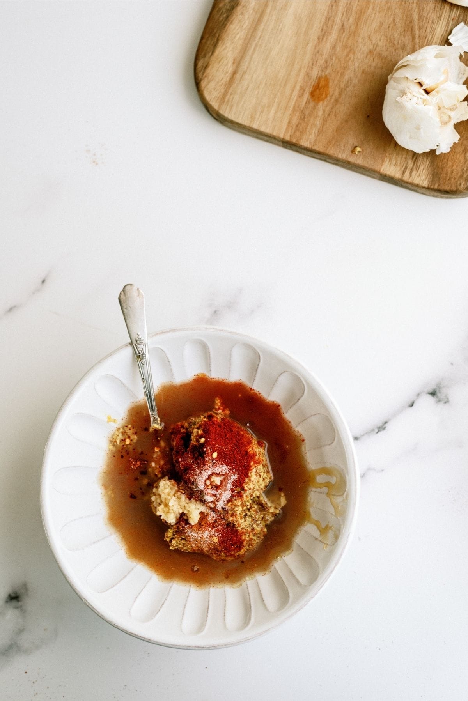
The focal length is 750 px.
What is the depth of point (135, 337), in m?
0.478
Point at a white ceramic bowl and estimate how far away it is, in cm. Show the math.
Pixel: (105, 549)
Edge pixels: (139, 636), (245, 336)
Size in pixels = √((245 − 139)² + (636 − 336)²) = 318 px
Real size ≈ 21.4 cm
Depth = focal length × real size / size in pixels = 750 × 21.4 / 318 = 50.5 cm
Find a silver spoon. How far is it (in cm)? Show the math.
Pixel: (139, 343)
Edge pixels: (128, 284), (156, 427)
Size in pixels = √((156 − 128)² + (427 − 284)²) = 146 px
Real size ≈ 9.3 cm
Depth = focal length × real size / size in pixels = 750 × 9.3 / 146 = 47.8 cm
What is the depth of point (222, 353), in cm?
51.1
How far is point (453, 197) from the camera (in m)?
0.553
